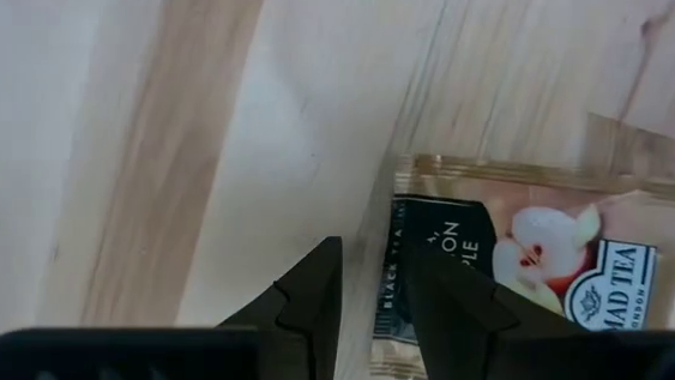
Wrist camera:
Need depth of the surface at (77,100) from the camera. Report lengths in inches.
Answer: The surface at (77,100) sits about 4 inches away.
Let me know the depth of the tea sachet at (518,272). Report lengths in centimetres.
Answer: Estimated at 10 centimetres.
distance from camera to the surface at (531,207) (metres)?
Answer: 0.10 metres from the camera.
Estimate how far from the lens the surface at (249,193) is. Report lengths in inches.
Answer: Looks like 4 inches.
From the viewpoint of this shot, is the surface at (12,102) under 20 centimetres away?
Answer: yes
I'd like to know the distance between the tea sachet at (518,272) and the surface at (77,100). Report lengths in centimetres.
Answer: Roughly 13 centimetres.
